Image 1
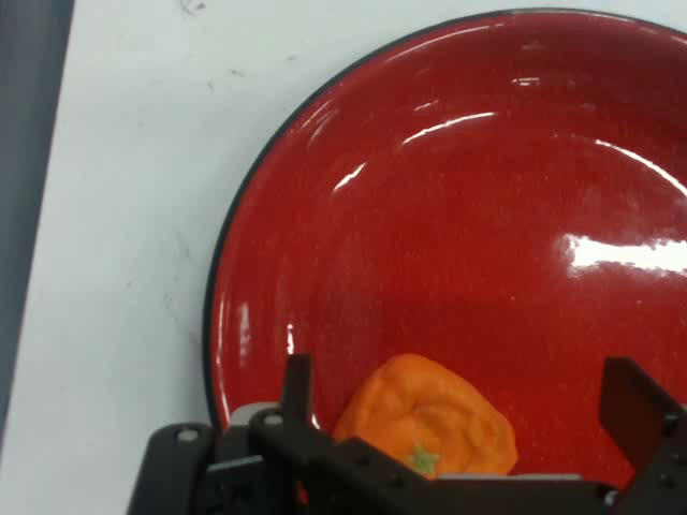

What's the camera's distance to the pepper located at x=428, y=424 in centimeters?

20.1 cm

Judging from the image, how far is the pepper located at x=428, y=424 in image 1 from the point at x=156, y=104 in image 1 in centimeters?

19.6 cm

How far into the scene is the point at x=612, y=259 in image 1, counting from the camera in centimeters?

26.3 cm

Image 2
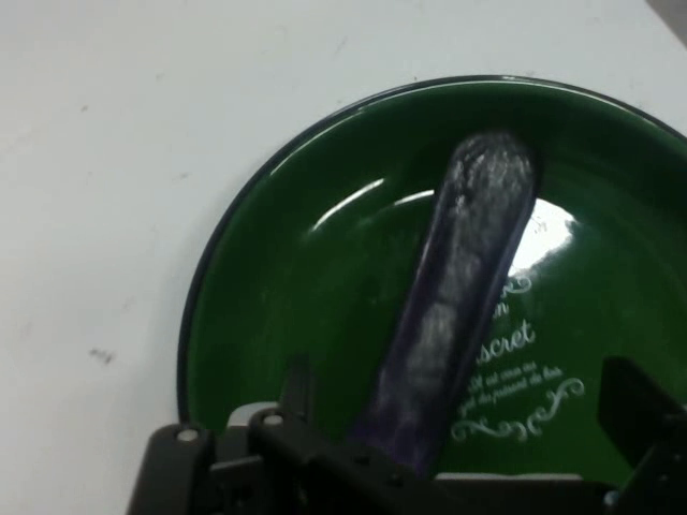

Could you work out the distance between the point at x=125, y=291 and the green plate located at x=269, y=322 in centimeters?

7.0 cm

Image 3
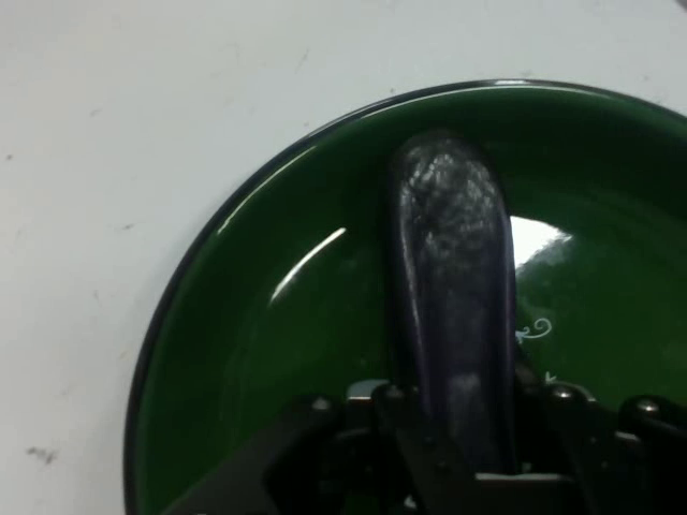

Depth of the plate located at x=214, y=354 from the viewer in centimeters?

21.6 cm

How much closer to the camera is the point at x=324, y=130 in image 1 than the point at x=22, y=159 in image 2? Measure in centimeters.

5.4 cm

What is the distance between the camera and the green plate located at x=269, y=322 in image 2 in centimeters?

26.3 cm

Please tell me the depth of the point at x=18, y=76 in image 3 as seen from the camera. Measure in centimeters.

29.5 cm

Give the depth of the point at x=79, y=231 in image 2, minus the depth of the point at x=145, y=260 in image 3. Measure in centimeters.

4.6 cm

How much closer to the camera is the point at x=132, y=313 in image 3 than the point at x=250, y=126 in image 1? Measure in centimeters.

5.3 cm

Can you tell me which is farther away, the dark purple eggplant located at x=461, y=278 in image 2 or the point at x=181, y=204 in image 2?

the point at x=181, y=204 in image 2

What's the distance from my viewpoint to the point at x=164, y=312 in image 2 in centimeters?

27.9 cm

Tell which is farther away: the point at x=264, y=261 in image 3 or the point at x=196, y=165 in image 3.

the point at x=196, y=165 in image 3

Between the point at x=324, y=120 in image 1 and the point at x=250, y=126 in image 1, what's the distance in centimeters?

5.1 cm

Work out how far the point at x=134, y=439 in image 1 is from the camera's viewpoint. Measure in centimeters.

25.8 cm

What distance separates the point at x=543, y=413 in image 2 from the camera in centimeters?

24.7 cm

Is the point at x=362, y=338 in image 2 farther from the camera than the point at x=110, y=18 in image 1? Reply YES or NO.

NO

